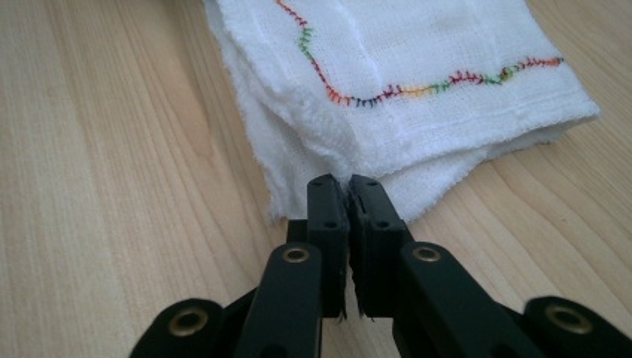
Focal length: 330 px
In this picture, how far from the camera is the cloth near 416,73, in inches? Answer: 5.0 in
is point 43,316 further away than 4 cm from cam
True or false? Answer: true
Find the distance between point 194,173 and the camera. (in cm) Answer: 12.0 cm
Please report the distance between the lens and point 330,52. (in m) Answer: 0.115 m
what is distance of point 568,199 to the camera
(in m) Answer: 0.136 m
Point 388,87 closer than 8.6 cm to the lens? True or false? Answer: false
